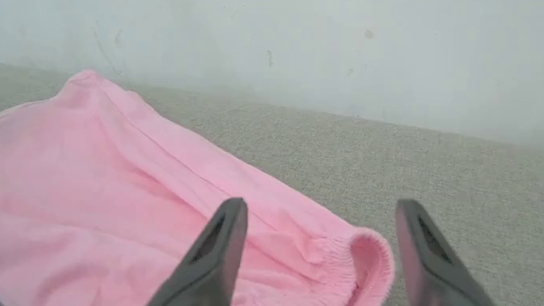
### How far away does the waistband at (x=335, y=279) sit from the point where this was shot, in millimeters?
196 mm

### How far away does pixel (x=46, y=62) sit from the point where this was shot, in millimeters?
672 mm

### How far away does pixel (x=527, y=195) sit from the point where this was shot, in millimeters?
272 mm

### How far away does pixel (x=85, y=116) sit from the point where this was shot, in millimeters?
330 mm

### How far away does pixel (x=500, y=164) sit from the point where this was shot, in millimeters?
307 mm

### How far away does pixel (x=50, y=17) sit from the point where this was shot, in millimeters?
610 mm

